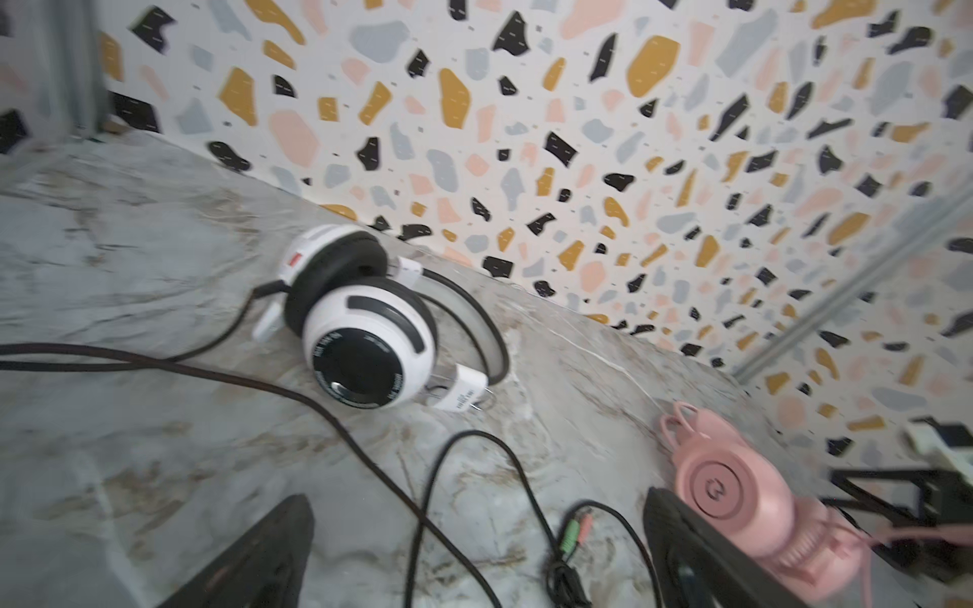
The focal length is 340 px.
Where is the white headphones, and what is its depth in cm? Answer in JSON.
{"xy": [360, 317], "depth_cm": 23.1}
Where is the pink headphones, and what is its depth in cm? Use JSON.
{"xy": [792, 533], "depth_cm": 33.2}
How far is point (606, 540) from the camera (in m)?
0.31
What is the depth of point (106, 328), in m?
0.23
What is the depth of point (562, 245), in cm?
57.9
